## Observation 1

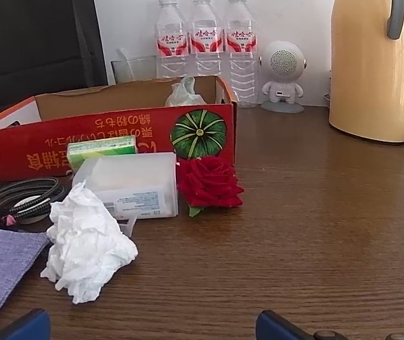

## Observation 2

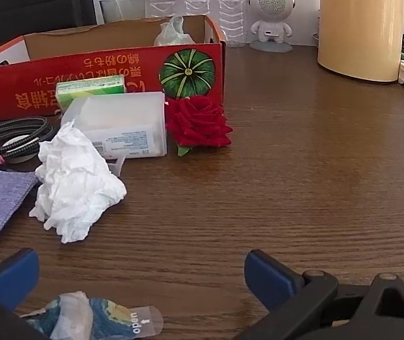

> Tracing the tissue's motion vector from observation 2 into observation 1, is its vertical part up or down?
down
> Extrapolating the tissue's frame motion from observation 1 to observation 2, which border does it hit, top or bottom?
top
